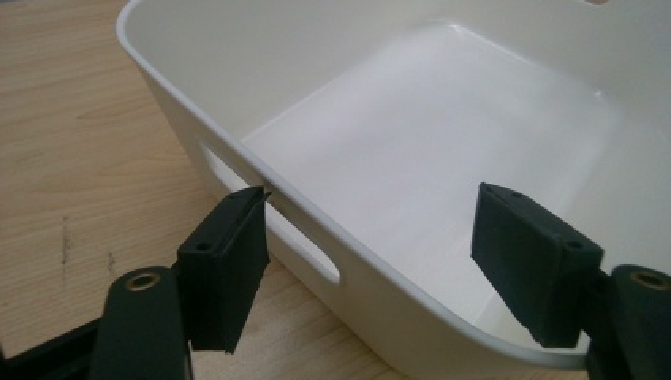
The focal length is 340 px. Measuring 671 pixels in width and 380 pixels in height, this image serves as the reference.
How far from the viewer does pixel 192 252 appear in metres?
0.066

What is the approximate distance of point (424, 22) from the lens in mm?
312

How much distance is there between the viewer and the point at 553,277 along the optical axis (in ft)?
0.227

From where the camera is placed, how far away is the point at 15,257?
0.173m

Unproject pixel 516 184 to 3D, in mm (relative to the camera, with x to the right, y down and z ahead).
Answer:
(113, -4, 214)

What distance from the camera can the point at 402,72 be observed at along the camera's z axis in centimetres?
27.4

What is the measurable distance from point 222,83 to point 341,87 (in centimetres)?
9.5

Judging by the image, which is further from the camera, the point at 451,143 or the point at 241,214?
the point at 451,143

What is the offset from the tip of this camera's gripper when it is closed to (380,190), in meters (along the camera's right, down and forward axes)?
(0.017, -0.007, 0.094)

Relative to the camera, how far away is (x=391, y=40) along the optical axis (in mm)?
294

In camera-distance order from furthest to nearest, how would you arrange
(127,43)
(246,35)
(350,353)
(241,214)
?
(246,35), (350,353), (127,43), (241,214)

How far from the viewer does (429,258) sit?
0.601ft

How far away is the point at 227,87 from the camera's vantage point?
19.9cm

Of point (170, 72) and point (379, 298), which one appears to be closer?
point (379, 298)

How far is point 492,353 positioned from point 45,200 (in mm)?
234

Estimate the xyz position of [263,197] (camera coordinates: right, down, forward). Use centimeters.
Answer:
(-2.0, 0.2, 9.4)

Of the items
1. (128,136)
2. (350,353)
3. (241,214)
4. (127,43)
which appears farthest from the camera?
(128,136)

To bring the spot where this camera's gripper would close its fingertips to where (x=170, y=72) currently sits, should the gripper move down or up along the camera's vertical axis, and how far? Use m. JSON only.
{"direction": "up", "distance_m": 0.066}

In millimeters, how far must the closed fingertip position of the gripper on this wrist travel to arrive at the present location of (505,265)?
45

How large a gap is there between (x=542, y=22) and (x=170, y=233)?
31.4cm

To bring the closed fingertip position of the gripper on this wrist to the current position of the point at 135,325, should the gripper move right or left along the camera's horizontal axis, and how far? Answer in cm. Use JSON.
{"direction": "left", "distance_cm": 4.1}

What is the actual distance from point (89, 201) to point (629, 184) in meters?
0.328

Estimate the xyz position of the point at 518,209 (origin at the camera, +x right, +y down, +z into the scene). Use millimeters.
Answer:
(44, 5, 82)

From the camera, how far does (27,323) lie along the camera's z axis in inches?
6.14

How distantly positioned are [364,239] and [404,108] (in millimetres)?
111

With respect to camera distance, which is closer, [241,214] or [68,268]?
[241,214]

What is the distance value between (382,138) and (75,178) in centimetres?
19.0
